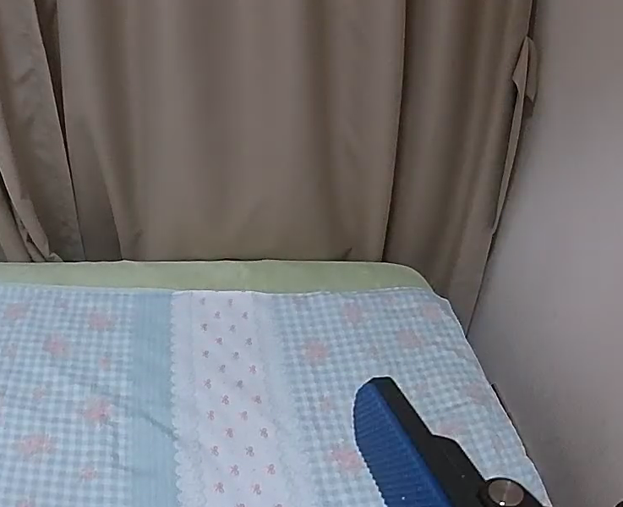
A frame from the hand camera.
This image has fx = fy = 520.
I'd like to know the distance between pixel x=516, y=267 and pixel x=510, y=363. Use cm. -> about 19.3 centimetres
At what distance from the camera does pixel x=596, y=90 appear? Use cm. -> about 74.3 centimetres
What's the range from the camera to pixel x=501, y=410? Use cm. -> about 78.4 centimetres
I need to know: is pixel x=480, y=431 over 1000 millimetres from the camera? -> no
